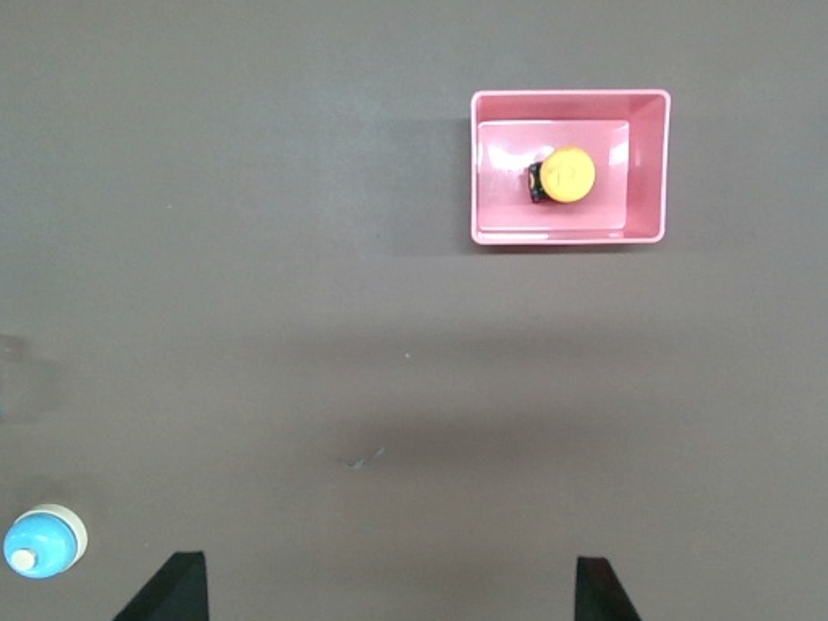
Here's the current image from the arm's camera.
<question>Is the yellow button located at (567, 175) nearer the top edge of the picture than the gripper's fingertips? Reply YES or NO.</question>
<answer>YES</answer>
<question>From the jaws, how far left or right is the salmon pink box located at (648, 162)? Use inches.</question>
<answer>right 6.9 in</answer>
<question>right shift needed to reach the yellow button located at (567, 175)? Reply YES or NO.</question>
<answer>YES</answer>
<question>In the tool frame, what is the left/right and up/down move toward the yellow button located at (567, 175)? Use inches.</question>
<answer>right 4.1 in, up 5.7 in</answer>
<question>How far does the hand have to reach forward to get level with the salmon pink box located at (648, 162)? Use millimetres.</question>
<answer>337 mm</answer>
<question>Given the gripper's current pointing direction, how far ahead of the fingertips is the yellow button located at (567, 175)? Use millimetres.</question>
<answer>298 mm</answer>
